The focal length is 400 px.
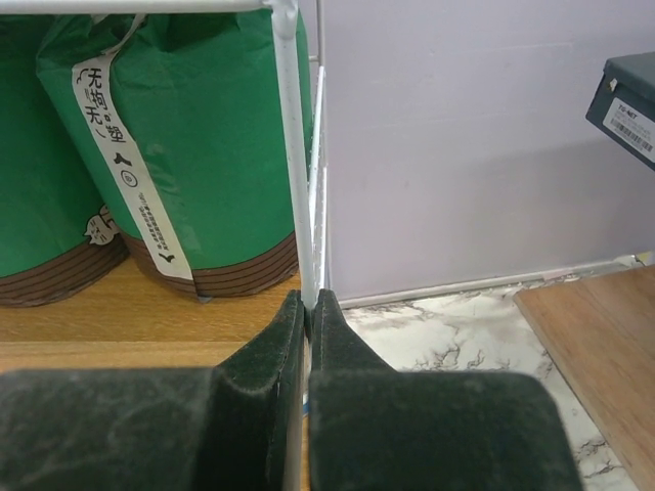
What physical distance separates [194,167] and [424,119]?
0.867 ft

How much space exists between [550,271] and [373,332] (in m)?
0.263

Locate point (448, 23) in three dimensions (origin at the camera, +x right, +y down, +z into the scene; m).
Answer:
(0.091, -0.173, 0.306)

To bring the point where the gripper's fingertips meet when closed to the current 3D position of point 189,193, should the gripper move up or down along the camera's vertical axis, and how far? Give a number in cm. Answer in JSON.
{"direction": "up", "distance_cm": 4.1}

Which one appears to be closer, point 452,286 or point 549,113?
point 549,113

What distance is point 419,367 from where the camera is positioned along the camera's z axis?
0.455 m

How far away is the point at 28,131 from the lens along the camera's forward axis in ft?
0.550

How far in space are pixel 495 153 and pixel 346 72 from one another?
0.179 m

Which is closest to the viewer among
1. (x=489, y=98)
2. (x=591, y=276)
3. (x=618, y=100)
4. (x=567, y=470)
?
(x=567, y=470)

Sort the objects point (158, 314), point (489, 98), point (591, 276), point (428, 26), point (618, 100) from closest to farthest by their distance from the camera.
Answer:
point (158, 314) → point (618, 100) → point (428, 26) → point (489, 98) → point (591, 276)

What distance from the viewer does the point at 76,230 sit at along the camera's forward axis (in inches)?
7.97

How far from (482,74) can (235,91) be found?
276mm

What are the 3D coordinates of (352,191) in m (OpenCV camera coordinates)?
(0.023, -0.057, 0.409)

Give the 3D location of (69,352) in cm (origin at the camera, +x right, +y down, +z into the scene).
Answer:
(-12.4, 5.0, 18.9)

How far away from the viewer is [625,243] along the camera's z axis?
540 mm

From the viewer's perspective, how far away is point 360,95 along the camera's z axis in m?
0.338

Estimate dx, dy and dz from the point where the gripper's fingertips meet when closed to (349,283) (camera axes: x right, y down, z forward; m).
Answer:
(0.030, 0.026, 0.359)

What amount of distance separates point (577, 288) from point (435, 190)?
0.830ft

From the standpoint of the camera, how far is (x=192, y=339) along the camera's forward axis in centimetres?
19.2

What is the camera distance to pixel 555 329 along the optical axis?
0.474 metres

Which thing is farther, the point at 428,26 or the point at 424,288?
the point at 424,288

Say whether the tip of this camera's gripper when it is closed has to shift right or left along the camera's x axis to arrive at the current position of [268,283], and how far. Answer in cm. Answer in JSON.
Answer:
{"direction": "left", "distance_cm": 2.6}

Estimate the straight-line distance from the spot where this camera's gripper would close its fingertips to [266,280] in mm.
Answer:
64

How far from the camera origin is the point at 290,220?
0.650ft

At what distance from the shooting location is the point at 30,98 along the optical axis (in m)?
0.162

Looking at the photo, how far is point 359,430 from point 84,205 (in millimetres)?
216

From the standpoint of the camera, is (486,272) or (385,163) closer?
(385,163)
